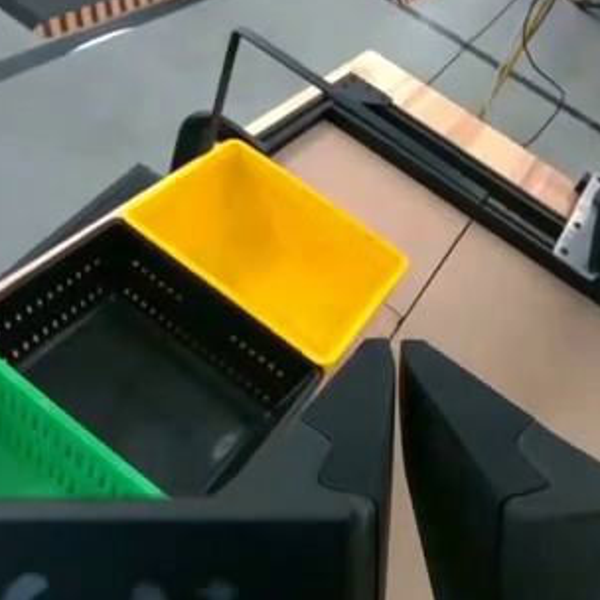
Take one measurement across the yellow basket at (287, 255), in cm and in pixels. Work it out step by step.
Actual size ≈ 16.8 cm
Opposite edges: (174, 172), (371, 317)
Apparent size = √((371 - 174)² + (317 - 172)²) = 245 px
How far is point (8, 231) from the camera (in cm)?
141.5
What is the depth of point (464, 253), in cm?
65.0
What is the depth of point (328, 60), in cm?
230.7
